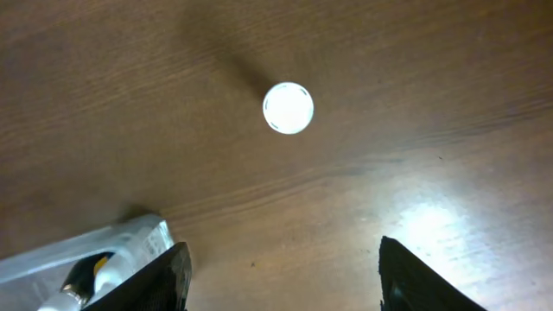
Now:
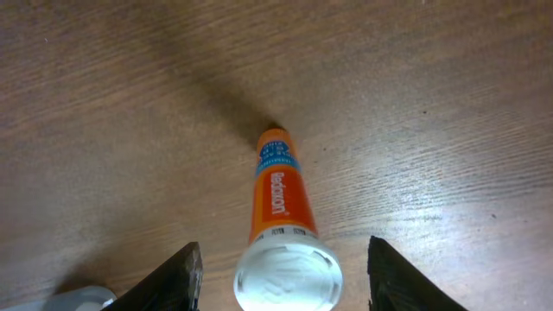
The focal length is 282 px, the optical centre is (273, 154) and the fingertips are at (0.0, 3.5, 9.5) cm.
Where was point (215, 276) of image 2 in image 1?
[238, 208]
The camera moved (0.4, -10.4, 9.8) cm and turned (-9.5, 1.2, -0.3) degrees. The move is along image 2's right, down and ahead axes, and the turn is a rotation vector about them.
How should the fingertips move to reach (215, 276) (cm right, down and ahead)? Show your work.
Match in image 1: (238, 208)
Lens distortion: small
Corrected for the turn = (238, 208) rotated by (9.5, -1.2, 0.3) degrees = (232, 160)
Disparity in y = 160 - 276 = -116 px
Pixels from centre = 160 - 154 = 6 px
Depth = (focal length * move down - pixels from centre * move ahead) / disparity = (282 * (-10.4) - 6 * 9.8) / (-116) = (-2932.8 - 58.8) / (-116) = -2991.6 / (-116) = 25.8 cm
Right of the camera = (x - centre x) * depth / focal length = (215 - 273) * 25.8 / 282 = -5.3 cm
Down from the camera = (y - centre y) * depth / focal length = (276 - 154) * 25.8 / 282 = 11.2 cm
Offset = (right, down, depth) - fingertips = (-5.3, 11.2, 25.8) - (0.0, 3.5, 9.5) = (-5.3, 7.7, 16.3) cm
Between the fingers? no
